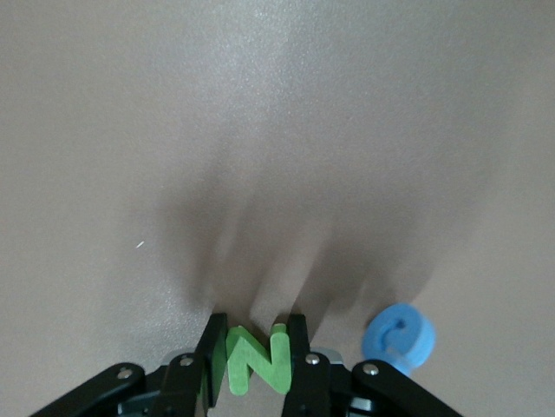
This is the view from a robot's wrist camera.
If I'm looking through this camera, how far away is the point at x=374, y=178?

approx. 0.146 meters

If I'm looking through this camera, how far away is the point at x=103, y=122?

approx. 0.140 meters

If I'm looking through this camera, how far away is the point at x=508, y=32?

approx. 0.136 meters

